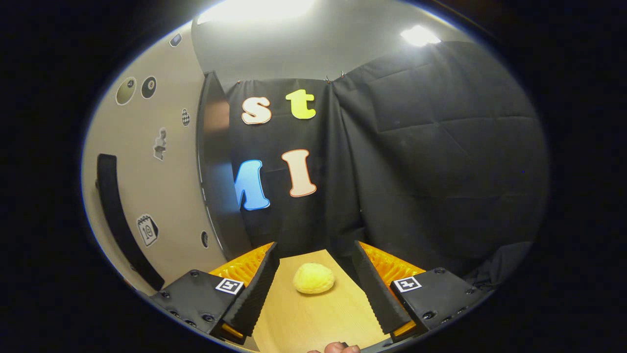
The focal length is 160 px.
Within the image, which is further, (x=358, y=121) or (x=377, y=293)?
(x=358, y=121)

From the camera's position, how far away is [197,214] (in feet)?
0.88

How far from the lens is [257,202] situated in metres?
0.82

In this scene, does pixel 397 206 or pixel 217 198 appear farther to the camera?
pixel 397 206

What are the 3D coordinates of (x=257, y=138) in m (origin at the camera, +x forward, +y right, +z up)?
(0.873, -0.345, 0.286)

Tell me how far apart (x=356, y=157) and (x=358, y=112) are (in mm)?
315

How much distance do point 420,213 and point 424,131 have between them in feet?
1.41

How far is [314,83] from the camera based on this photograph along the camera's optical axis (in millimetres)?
1025

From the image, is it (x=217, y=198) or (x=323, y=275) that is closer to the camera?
(x=217, y=198)

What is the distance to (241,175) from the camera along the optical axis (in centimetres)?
79.8

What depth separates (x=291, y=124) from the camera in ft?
3.13

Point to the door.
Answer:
(142, 162)

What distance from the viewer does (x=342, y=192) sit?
958 millimetres

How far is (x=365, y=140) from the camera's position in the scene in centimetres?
81.6

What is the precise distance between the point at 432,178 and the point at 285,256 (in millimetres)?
966

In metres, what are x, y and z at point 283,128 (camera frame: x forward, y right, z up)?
(0.935, -0.198, 0.371)

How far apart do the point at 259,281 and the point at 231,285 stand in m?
0.02

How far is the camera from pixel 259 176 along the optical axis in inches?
32.85
